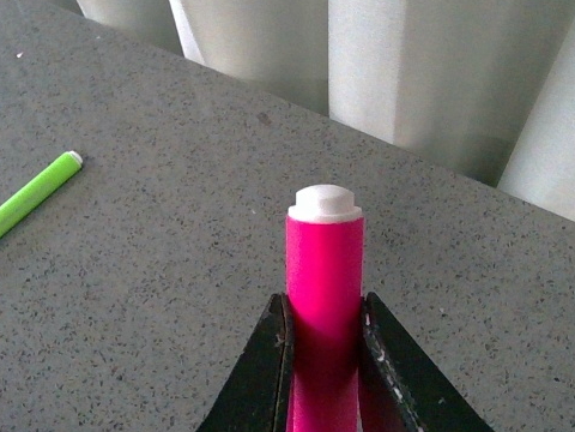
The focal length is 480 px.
From the viewpoint of this photo, pixel (77,241) is 31 cm away.
The estimated distance from pixel (140,252) to pixel (555,112) is 26 cm.
The distance from the camera to pixel (176,77) exceeds that to pixel (243,335) by 13 cm.
Between pixel (405,325) and pixel (331,361), the more distant from the lens is pixel (405,325).
A straight line from pixel (77,241) to pixel (405,325) would be 21 cm long.
Pixel (140,252) has a depth from the camera of 30 cm.
The distance between the lens and pixel (555,112) is 27 cm.
